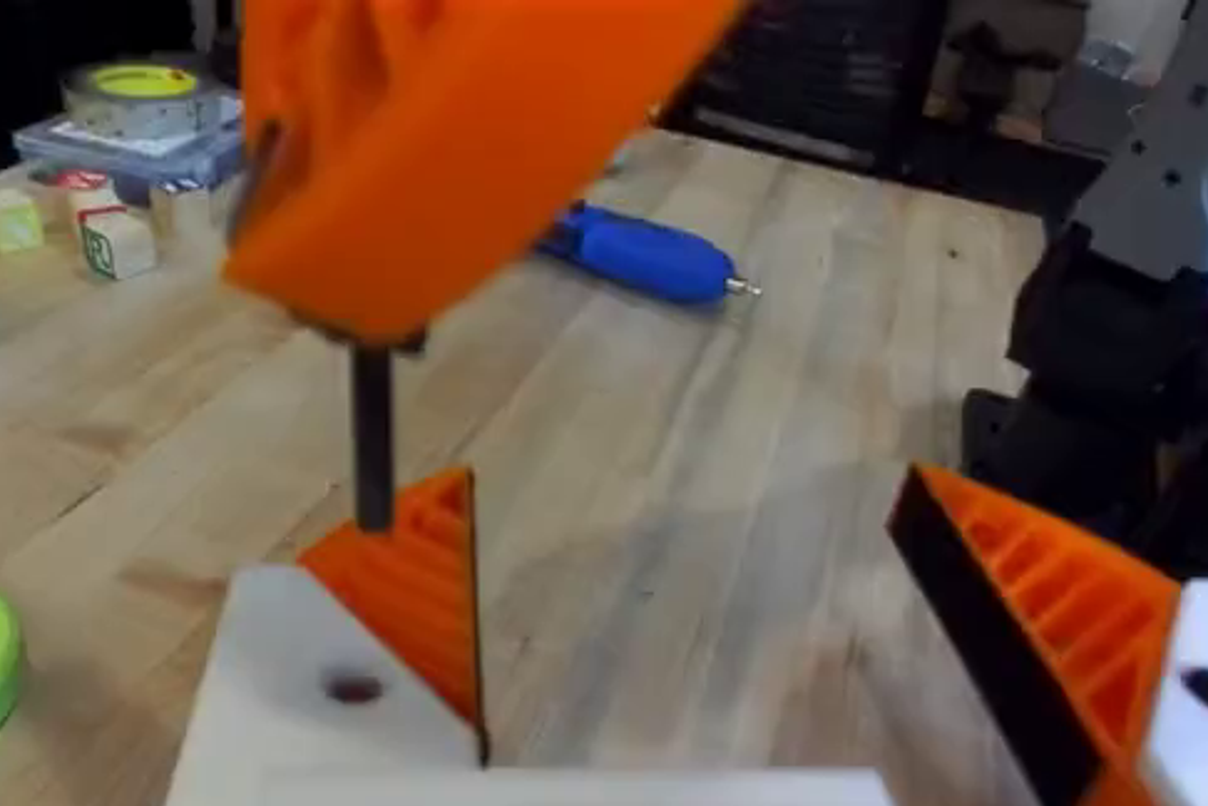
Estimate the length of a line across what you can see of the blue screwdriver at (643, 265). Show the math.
Actual span ≈ 4.6 cm
Edges: (635, 290), (657, 224)
Apparent span = √((657 − 635)² + (290 − 224)²) = 70 px
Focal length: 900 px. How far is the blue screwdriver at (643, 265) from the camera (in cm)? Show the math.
Distance = focal length × actual span / apparent span = 900 × 4.6 / 70 = 59.1 cm
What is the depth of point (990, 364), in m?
0.600
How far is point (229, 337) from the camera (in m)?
0.532
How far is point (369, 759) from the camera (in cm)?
13.8
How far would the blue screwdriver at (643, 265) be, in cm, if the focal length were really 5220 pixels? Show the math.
Distance = focal length × actual span / apparent span = 5220 × 4.6 / 70 = 343.0 cm
